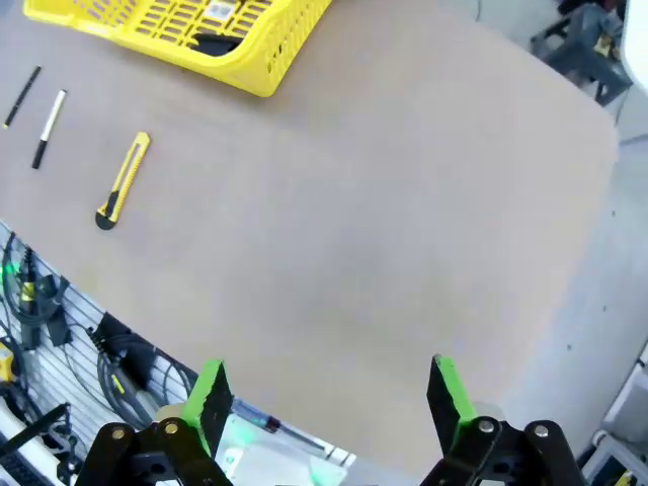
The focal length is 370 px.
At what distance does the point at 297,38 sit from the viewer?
1.203 ft

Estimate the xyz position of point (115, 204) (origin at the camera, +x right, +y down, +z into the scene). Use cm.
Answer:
(-28.2, -6.7, 44.2)

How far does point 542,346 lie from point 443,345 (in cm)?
123.5

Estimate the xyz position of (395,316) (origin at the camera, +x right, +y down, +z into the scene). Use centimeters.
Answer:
(8.6, 7.6, 43.2)

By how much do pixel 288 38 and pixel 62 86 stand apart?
16.24 inches

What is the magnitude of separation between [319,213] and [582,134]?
379 mm

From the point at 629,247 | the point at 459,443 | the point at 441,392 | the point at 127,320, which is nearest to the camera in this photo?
the point at 459,443

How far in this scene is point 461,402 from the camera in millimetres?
103

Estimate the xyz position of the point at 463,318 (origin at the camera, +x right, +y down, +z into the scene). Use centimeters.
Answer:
(17.2, 8.0, 42.6)

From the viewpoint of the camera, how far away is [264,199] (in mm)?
435

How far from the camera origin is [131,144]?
0.45 metres

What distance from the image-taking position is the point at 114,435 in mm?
82

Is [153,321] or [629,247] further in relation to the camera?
[629,247]

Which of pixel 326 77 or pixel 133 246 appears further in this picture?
pixel 133 246

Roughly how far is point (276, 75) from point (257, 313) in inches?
11.22

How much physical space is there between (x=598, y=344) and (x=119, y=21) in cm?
196.2

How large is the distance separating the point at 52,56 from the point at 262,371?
64.0 cm

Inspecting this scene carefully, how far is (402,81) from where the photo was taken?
41.1cm

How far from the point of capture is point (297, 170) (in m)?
0.43

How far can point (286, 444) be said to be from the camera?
594 millimetres

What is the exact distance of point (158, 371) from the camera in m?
0.61

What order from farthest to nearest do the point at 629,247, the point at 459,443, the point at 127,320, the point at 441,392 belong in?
the point at 629,247
the point at 127,320
the point at 441,392
the point at 459,443

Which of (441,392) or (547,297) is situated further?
(547,297)
